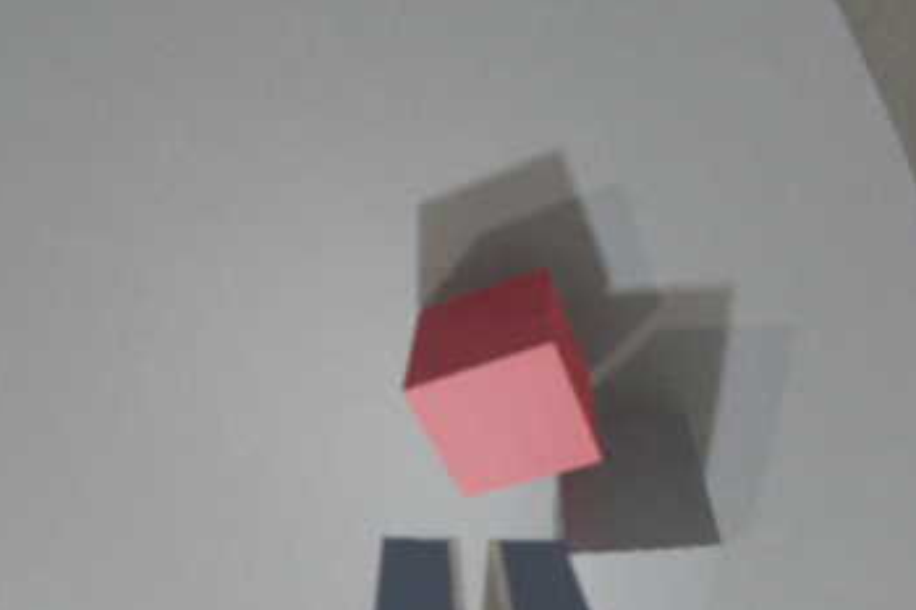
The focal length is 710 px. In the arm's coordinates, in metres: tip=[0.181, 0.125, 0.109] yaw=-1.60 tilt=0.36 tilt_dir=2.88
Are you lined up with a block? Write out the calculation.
Block: at (642, 548)
Where the gripper would land: (489, 244)
Error right in the image ≈ 0.053 m
Error up in the image ≈ -0.062 m
Image right, in the arm's axes = (cos(yaw), sin(yaw)) = (cos(-1.60), sin(-1.60)) = (-0.029, -1.000)
Image up, in the arm's axes = (-sin(yaw), cos(yaw)) = (1.000, -0.029)
Move = error right · image right + error up · image up = 0.053 · (-0.029, -1.000) + (-0.062) · (1.000, -0.029) = (-0.064, -0.051) m
Target = tip + move = (0.181, 0.125) + (-0.064, -0.051) = (0.117, 0.074) m
Distance to move = √((-0.064)² + (-0.051)²) = 0.082 m
Lined up (within 0.02 m)? 0.082 ≥ 0.02, so no
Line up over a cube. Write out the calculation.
Cube: at (501, 386)
Where the gripper would land: (489, 244)
Error right in the image ≈ 0.006 m
Error up in the image ≈ -0.021 m
Image right, in the arm's axes = (cos(yaw), sin(yaw)) = (cos(-1.60), sin(-1.60)) = (-0.029, -1.000)
Image up, in the arm's axes = (-sin(yaw), cos(yaw)) = (1.000, -0.029)
Move = error right · image right + error up · image up = 0.006 · (-0.029, -1.000) + (-0.021) · (1.000, -0.029) = (-0.021, -0.005) m
Target = tip + move = (0.181, 0.125) + (-0.021, -0.005) = (0.160, 0.120) m
Distance to move = √((-0.021)² + (-0.005)²) = 0.022 m
Lined up to begin with (within 0.02 m)? 0.022 ≥ 0.02, so no
